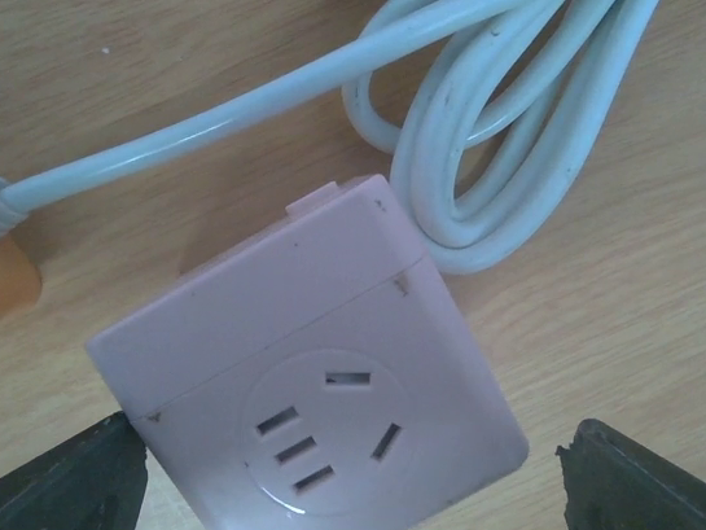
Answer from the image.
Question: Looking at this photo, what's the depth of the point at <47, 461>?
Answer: 2.8 in

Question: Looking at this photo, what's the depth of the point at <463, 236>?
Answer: 5.0 in

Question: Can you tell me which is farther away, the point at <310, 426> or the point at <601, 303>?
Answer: The point at <601, 303>

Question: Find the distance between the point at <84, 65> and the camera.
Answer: 5.1 in

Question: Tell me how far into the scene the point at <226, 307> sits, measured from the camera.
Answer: 3.2 in

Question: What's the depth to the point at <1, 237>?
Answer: 4.9 in

